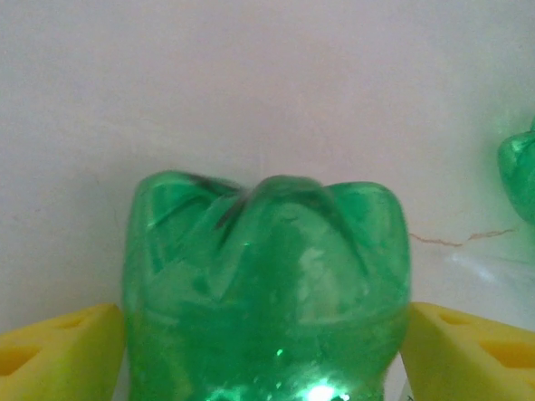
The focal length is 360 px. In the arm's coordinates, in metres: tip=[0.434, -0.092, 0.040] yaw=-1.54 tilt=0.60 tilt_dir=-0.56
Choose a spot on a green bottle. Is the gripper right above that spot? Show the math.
Green bottle: pixel (268, 262)
Where the gripper would land: (260, 322)
Gap right in the picture ≈ -0.006 m (measured parallel to the ground, though from here the point appears right of the landing spot)
Gap up in the picture ≈ 0.019 m
Picture right, in the arm's axes = (cos(yaw), sin(yaw)) = (cos(-1.54), sin(-1.54)) = (0.031, -1.000)
Picture up, in the arm's axes = (-sin(yaw), cos(yaw)) = (1.000, 0.031)
Move = gap right × picture right + gap up × picture up = -0.006 × (0.031, -1.000) + 0.019 × (1.000, 0.031) = (0.019, 0.007) m
Target = tip + move = (0.434, -0.092) + (0.019, 0.007) = (0.453, -0.085) m
Length of the move = √(0.019² + 0.007²) = 0.02025 m
Lined up (within 0.02 m)? 0.02025 ≥ 0.02, so no
